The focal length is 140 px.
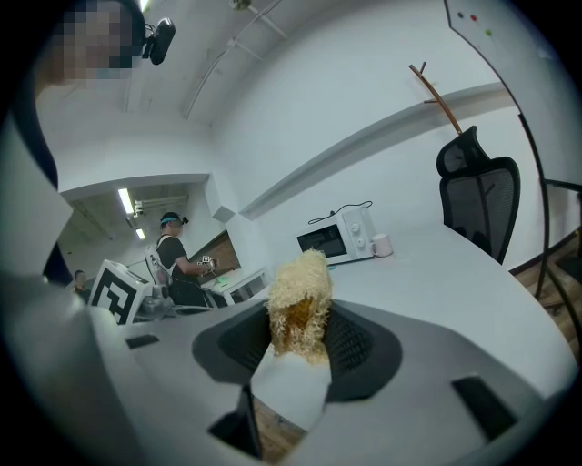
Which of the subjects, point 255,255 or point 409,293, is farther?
point 255,255

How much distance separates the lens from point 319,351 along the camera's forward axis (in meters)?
0.09

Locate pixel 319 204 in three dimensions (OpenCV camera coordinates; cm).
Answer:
(22.0, -24.2, 119.8)

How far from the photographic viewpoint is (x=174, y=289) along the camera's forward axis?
946 millimetres

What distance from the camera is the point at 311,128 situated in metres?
0.93

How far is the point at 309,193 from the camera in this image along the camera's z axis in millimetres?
1235

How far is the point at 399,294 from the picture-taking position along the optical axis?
0.30 metres

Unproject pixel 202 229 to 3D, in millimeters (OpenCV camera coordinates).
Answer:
(-2038, -35, 2682)

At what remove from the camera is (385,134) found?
76.4cm

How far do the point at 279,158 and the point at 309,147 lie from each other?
0.31 metres

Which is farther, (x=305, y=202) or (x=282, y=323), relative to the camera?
(x=305, y=202)

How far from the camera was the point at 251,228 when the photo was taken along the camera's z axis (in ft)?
5.75

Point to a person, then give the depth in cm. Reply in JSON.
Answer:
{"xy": [173, 255], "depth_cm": 100.8}

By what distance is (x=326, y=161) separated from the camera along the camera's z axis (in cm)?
107.0

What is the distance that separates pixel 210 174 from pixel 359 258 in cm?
194.2

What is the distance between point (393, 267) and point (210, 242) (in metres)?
3.08

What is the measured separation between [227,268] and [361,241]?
2.65 m

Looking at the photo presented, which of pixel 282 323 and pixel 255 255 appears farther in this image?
pixel 255 255
